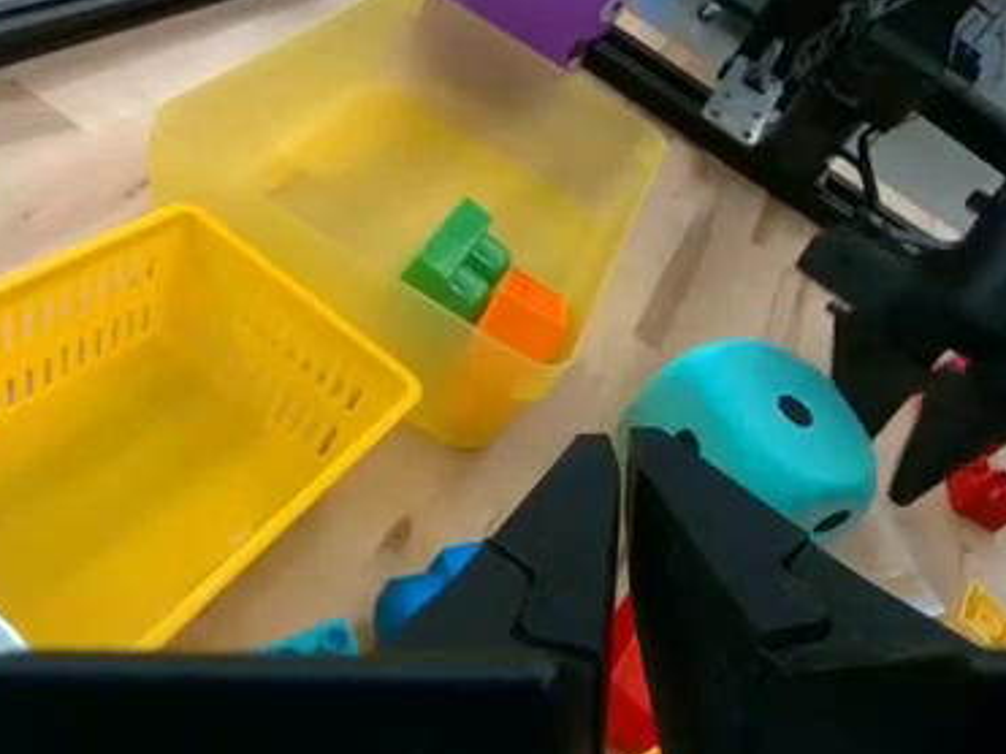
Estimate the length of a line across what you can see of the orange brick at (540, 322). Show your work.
Physical span: about 3.3 cm
Edges: (495, 297), (566, 337)
Span in pixels = sqrt((566 - 495)^2 + (337 - 297)^2) = 81 px
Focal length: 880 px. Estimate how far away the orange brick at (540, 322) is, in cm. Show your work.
Distance = focal length * physical span / span in pixels = 880 * 3.3 / 81 = 35.9 cm
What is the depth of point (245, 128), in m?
0.412
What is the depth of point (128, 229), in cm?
29.5
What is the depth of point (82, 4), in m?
0.442
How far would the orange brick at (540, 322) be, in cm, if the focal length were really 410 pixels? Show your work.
Distance = focal length * physical span / span in pixels = 410 * 3.3 / 81 = 16.7 cm
